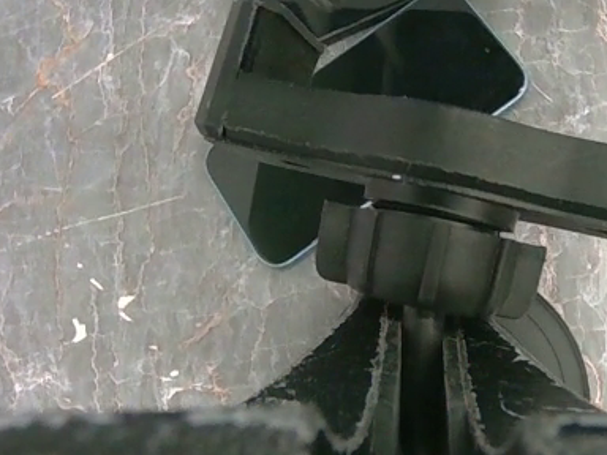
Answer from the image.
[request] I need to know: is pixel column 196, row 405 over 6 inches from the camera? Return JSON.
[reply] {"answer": true}
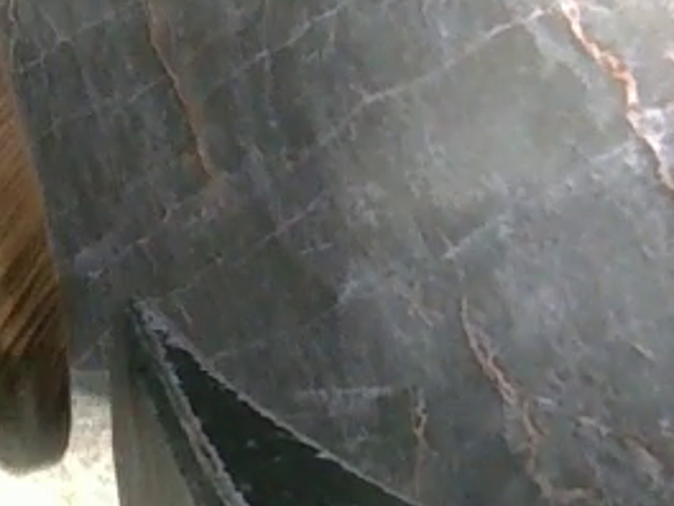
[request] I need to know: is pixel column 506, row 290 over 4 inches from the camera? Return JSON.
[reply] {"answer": true}
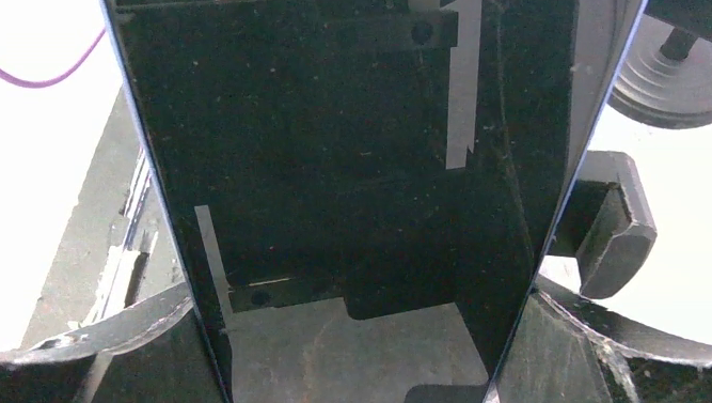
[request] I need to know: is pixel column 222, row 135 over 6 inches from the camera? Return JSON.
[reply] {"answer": false}
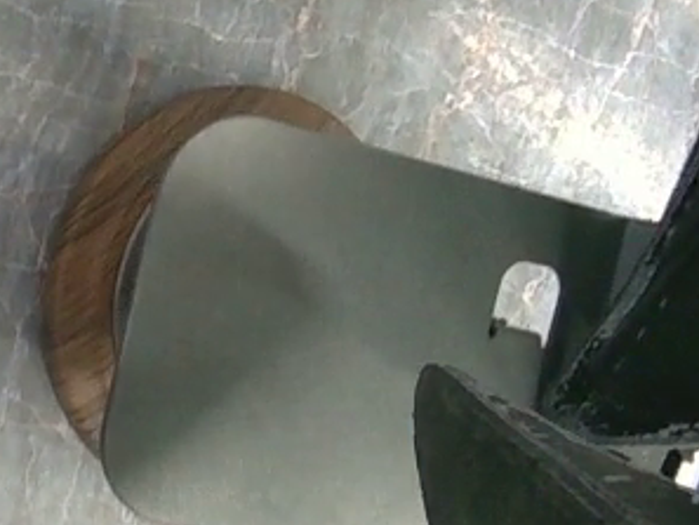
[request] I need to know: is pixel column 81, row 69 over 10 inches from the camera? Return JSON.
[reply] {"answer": false}
